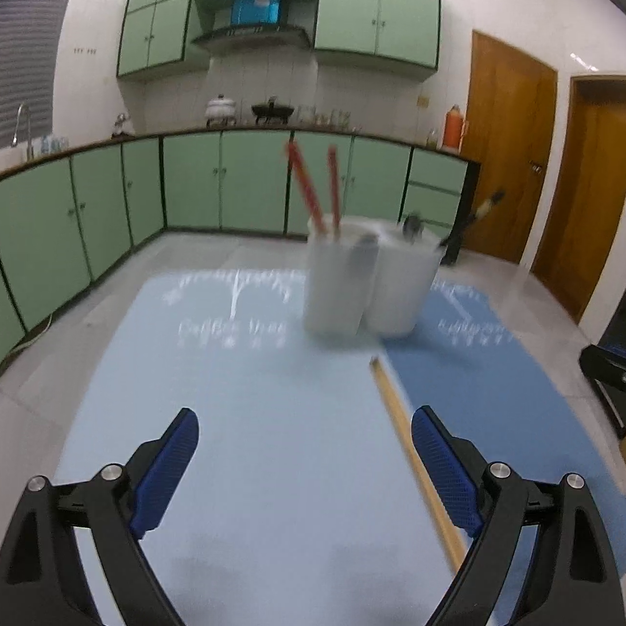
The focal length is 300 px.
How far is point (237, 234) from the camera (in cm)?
205.7
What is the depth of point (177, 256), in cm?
170.3
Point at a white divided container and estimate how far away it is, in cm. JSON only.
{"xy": [341, 267], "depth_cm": 29.6}
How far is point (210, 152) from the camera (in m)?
1.664
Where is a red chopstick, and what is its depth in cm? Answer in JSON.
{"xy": [295, 155], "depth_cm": 20.8}
